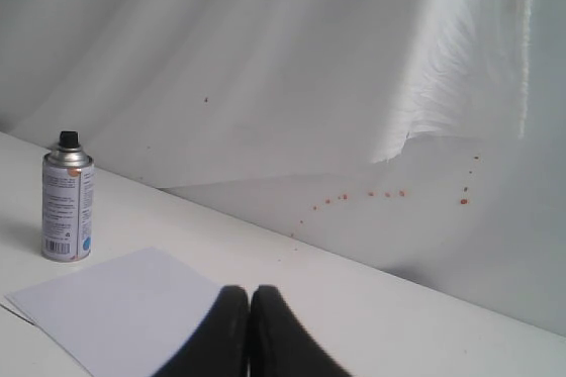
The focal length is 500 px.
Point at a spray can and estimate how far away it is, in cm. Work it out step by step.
Pixel: (68, 168)
Endpoints: (67, 261), (68, 132)
Size in pixels = √((68 - 67)² + (261 - 132)²) = 129 px
True size ≈ 16.3 cm
Distance from the camera = focal length · true size / size in pixels = 500 · 16.3 / 129 = 63.2 cm
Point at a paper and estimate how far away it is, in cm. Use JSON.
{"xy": [122, 314], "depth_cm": 55.0}
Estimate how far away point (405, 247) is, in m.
0.723
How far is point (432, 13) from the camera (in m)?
0.581
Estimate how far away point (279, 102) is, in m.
0.722
